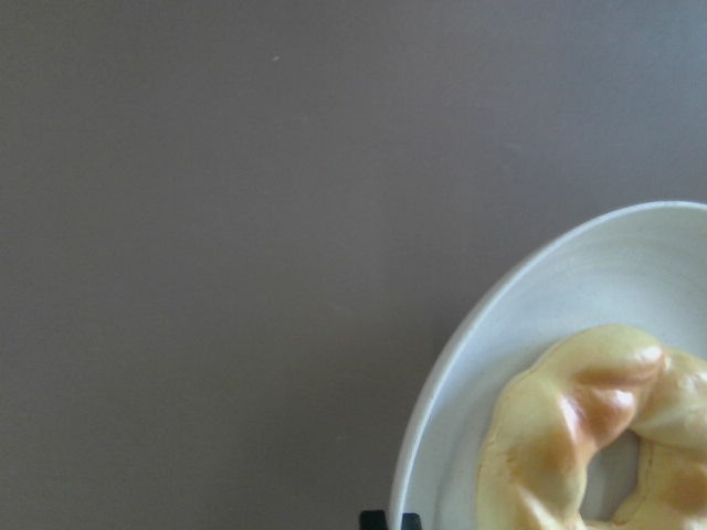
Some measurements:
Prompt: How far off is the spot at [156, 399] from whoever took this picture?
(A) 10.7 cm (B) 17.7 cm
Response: B

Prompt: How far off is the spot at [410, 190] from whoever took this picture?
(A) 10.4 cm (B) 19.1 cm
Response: B

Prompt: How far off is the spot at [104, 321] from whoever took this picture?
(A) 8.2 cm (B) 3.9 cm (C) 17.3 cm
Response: C

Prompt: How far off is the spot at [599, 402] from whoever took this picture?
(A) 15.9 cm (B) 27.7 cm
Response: A

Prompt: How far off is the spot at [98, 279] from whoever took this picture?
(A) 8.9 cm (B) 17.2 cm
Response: B

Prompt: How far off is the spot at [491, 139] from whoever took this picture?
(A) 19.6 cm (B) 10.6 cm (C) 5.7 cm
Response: A

